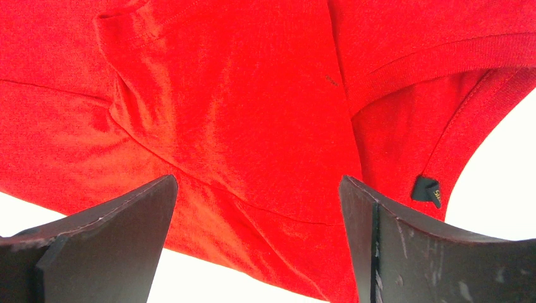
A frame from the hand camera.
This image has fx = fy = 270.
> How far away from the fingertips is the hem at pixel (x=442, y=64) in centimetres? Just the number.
12.3
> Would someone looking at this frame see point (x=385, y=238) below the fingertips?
yes
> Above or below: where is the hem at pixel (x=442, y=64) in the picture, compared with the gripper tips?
above
